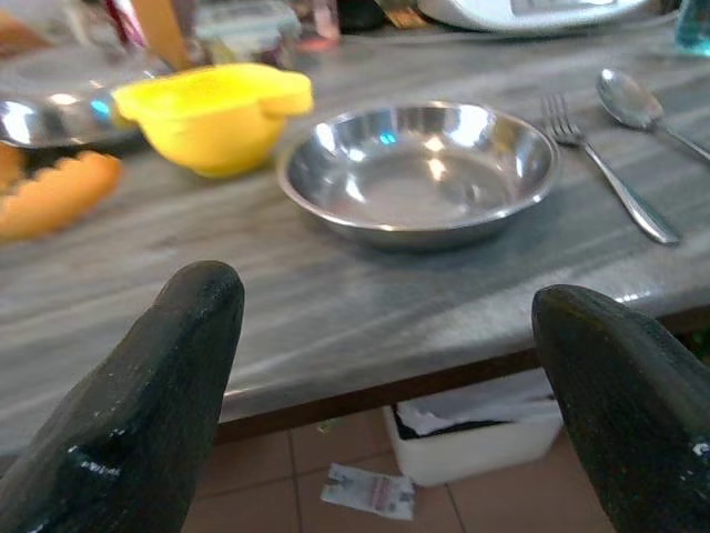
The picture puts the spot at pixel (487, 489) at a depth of 85 cm.
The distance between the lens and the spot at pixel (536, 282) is 22 cm.
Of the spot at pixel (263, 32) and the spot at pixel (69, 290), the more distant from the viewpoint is the spot at pixel (263, 32).
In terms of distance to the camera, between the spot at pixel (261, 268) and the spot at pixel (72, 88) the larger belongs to the spot at pixel (72, 88).
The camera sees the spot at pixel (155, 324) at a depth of 7 cm.
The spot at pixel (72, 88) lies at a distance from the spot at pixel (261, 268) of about 26 cm.
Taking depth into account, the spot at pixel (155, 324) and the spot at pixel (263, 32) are 48 cm apart.
